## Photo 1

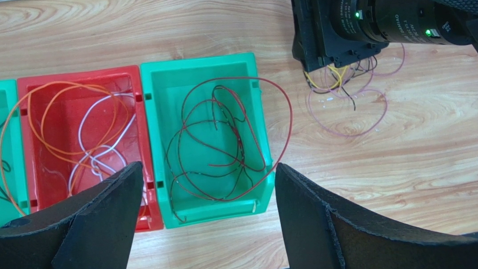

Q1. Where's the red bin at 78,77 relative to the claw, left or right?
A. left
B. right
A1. A

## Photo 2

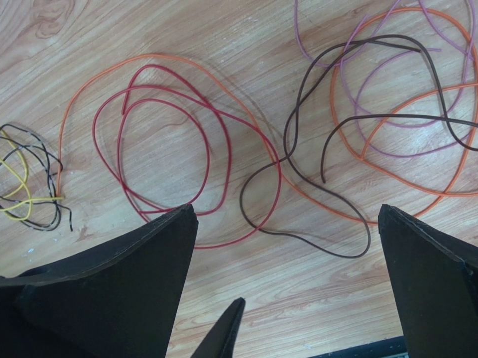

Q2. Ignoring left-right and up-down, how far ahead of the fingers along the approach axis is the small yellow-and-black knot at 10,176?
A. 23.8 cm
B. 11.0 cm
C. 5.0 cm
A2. B

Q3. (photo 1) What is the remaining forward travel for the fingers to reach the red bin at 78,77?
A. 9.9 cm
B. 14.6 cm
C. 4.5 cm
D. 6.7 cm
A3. B

